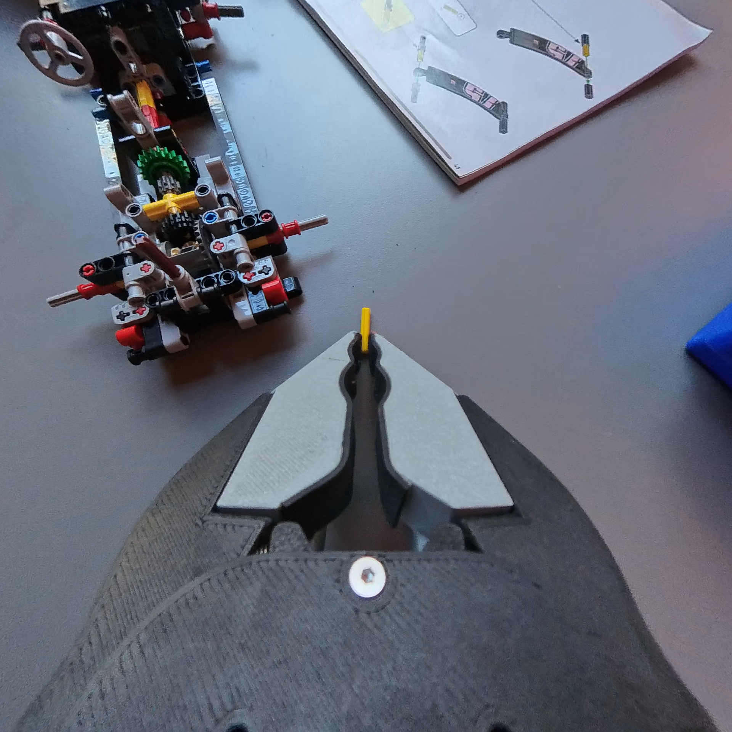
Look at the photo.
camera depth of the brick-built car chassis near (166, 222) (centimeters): 14.4
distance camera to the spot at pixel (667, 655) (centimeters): 12.3
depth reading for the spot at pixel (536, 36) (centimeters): 19.8
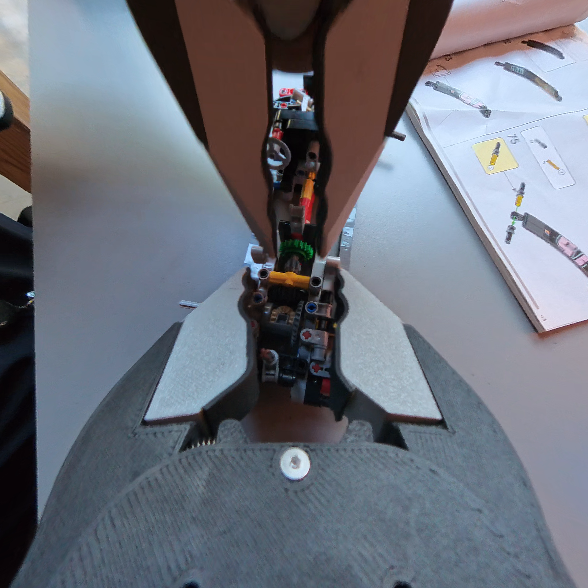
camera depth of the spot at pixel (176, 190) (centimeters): 20.7
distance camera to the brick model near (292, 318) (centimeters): 14.5
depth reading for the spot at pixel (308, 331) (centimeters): 13.7
